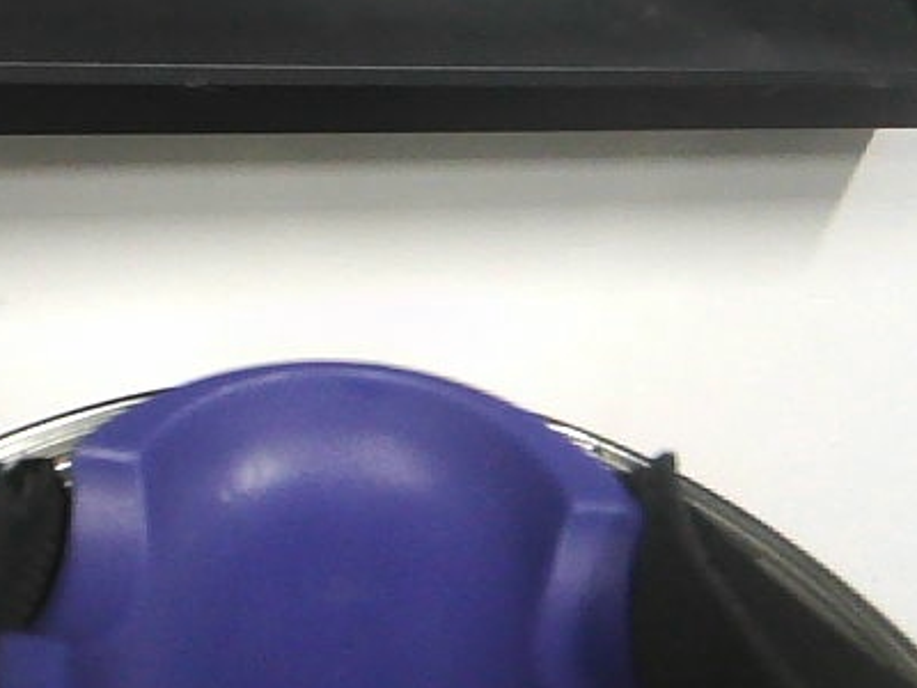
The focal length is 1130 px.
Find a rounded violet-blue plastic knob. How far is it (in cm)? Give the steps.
Location: (342, 590)
Edges: (51, 591), (629, 591)
Size in pixels = 629 − 51 = 578 px
Actual size ≈ 5.3 cm
Distance = focal length × actual size ÷ size in pixels = 1130 × 5.3 ÷ 578 = 10.4 cm
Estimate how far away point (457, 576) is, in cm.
11.1
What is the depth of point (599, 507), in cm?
10.6
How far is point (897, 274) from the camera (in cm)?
51.8
